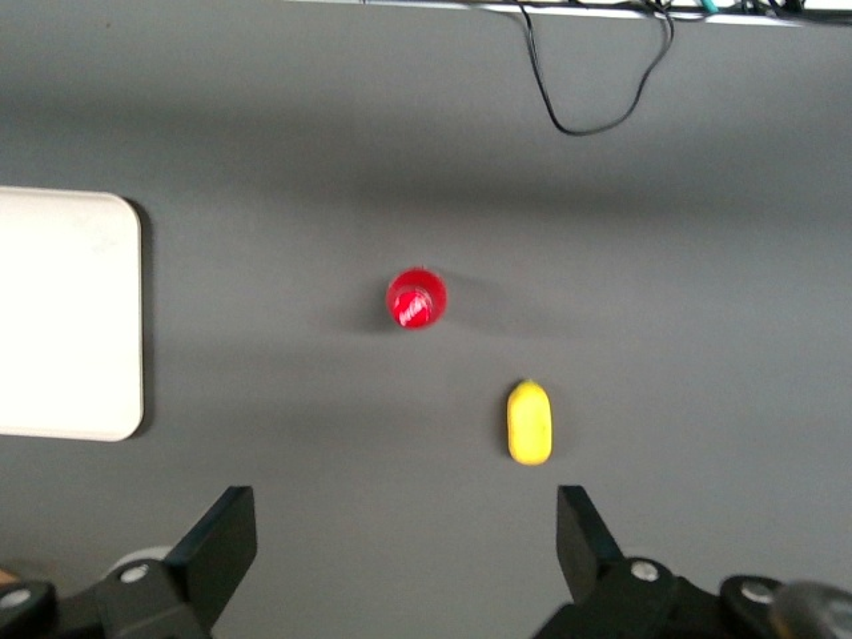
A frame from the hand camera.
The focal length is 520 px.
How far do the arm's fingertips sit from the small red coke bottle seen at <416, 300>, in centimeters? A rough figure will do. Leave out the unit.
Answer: 22
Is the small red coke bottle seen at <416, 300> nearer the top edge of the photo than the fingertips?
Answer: yes
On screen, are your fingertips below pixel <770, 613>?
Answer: no
